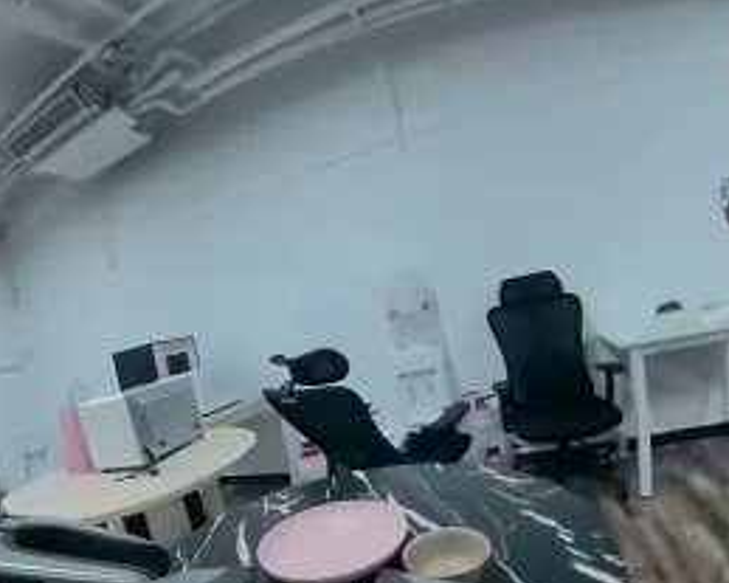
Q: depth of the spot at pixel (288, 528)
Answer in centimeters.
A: 67.7 cm from the camera.
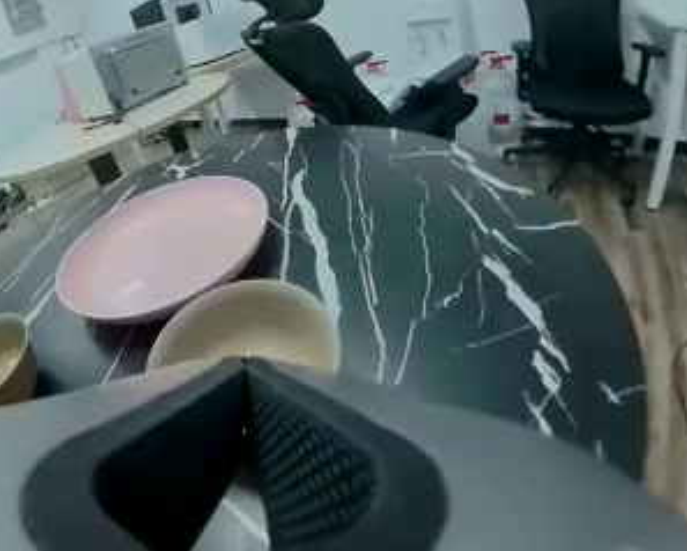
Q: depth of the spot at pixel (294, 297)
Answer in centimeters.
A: 23.4 cm from the camera.
